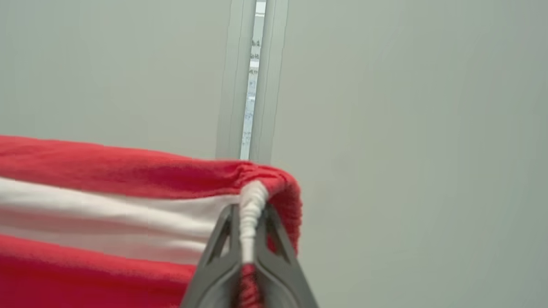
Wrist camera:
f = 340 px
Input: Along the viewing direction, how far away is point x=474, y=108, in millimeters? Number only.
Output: 529
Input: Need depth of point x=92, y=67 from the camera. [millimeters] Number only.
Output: 510
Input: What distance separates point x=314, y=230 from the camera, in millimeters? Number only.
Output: 506
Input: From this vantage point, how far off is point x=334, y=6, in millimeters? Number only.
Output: 536
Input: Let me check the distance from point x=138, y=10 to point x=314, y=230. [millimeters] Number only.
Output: 428
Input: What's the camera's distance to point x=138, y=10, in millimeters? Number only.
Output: 520
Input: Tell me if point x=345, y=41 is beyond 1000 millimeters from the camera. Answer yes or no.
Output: No
